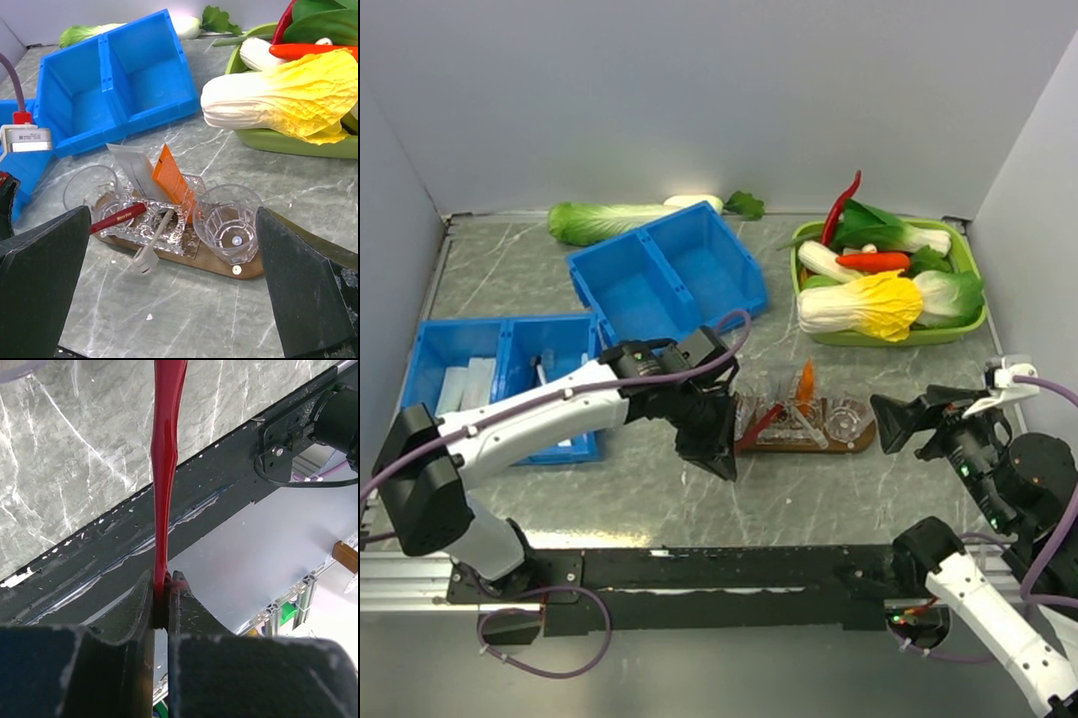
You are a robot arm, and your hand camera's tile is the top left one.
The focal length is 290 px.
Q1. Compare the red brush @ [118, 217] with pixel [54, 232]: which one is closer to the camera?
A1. pixel [54, 232]

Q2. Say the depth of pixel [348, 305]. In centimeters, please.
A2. 6.5 centimeters

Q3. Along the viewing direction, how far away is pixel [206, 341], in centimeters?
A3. 37.9 centimeters

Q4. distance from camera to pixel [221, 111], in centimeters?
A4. 40.6 centimeters

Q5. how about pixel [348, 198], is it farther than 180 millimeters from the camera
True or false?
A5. true

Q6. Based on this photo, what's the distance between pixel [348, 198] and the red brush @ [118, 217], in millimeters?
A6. 330 millimeters

